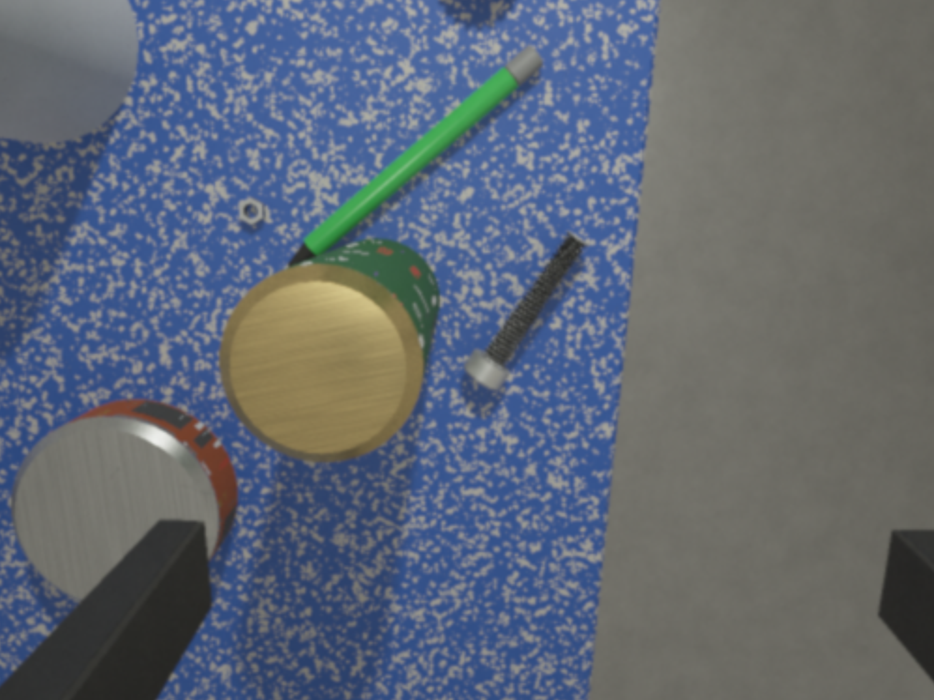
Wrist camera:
Quick one: fingertip distance to the bolt at pixel (523, 317)?
[A] 30 cm
[B] 20 cm
-> B
Do you know how far the fingertips are from the pen at pixel (420, 154)?
[A] 32 cm
[B] 10 cm
[C] 22 cm
[D] 15 cm
-> C
how far ahead of the gripper tips is the can at pixel (118, 489) along its axis
[A] 25 cm
[B] 37 cm
[C] 17 cm
-> C
How far are the tips of the gripper jaws from the nut at pixel (244, 210)?
[A] 52 cm
[B] 24 cm
[C] 112 cm
-> B
L/R offset to the can at pixel (332, 350) from the tips?
[A] left 5 cm
[B] right 5 cm
-> A
With 10 cm more along my pointing direction, would I still be short of the mug at pixel (19, 32)?
[A] Yes
[B] No
-> A
Report the mug at pixel (19, 32)'s offset above or below the gripper's aim line in the end effector's frame.
[A] up 10 cm
[B] down 10 cm
-> A
